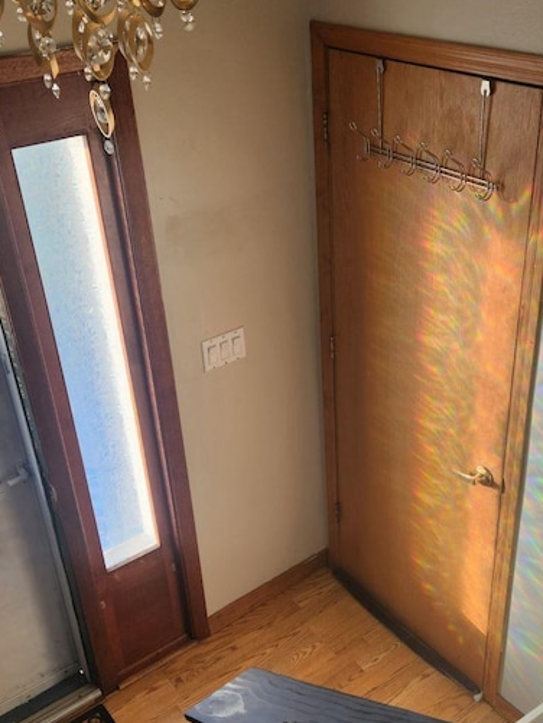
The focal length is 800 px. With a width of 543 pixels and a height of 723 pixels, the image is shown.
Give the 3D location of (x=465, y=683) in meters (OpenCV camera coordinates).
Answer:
(0.69, 1.14, 2.76)

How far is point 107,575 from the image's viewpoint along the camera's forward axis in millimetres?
2713

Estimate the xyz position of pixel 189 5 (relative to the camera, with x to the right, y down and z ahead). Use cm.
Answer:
(-12, -53, 123)

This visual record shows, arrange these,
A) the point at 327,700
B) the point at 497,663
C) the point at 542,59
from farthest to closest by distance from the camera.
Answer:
the point at 497,663, the point at 542,59, the point at 327,700

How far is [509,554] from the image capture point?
2372 millimetres

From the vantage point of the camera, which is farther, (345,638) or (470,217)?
(345,638)

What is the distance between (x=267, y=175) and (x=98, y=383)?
2.73 feet

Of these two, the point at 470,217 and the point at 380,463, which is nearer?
the point at 470,217

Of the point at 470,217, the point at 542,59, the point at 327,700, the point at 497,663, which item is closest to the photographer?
the point at 327,700

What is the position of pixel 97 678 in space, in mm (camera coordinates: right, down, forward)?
(-606, 1116, 2839)

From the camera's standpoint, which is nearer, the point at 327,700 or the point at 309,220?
the point at 327,700

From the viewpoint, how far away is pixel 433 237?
7.40 feet

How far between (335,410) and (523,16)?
1543mm

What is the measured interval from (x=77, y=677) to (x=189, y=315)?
4.52 feet

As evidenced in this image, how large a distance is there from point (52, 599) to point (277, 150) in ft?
5.40

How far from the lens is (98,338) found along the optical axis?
2468 mm

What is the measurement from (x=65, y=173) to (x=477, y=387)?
1294 mm

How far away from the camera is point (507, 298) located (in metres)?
2.08

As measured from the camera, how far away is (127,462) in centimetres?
267

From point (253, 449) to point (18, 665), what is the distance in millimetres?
1059

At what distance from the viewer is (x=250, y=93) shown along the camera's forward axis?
2.43 m

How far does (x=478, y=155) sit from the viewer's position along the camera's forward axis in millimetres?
2018

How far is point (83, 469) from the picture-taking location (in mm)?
2538
